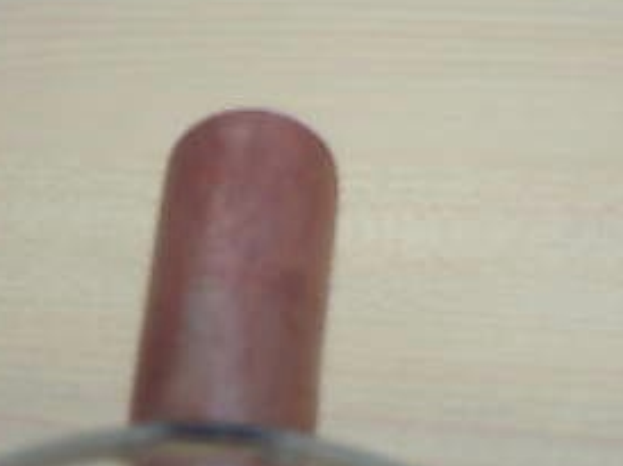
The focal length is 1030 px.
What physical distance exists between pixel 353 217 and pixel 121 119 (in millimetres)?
58

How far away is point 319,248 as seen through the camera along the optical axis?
9.6 cm

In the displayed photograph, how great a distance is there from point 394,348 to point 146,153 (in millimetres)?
71

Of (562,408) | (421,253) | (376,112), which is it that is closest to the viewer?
(562,408)

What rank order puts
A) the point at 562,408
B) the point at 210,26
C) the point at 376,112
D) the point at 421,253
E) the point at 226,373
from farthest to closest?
1. the point at 210,26
2. the point at 376,112
3. the point at 421,253
4. the point at 562,408
5. the point at 226,373

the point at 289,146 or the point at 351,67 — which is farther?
the point at 351,67

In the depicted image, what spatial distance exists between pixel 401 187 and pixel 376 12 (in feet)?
0.23

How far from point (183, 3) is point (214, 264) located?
0.558ft

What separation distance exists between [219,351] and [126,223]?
101 mm

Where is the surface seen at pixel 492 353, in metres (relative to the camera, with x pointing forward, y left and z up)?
(0.152, -0.027, -0.018)

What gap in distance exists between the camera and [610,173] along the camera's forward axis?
185 mm

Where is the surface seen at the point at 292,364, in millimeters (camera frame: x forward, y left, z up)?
(87, 2, -11)

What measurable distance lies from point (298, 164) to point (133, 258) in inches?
3.25

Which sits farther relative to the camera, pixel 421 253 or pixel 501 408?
pixel 421 253

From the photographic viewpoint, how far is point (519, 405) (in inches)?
5.66

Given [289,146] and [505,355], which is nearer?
[289,146]

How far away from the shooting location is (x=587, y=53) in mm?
219

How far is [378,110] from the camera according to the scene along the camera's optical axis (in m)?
0.21

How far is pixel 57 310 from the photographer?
0.542 ft

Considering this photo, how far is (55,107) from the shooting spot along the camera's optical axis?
21.4cm

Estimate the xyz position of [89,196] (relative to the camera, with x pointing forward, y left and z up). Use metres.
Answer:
(0.189, 0.040, 0.007)

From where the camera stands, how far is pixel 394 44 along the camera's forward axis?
8.96 inches

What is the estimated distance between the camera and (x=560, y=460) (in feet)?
0.45
